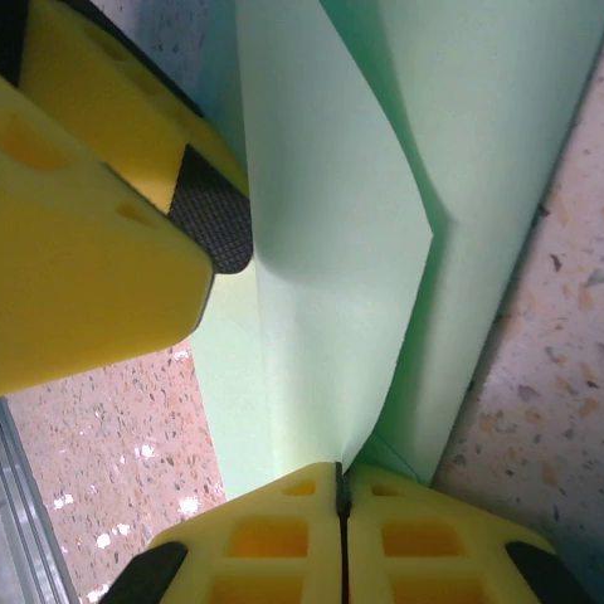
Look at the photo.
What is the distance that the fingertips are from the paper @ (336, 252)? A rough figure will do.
2 inches
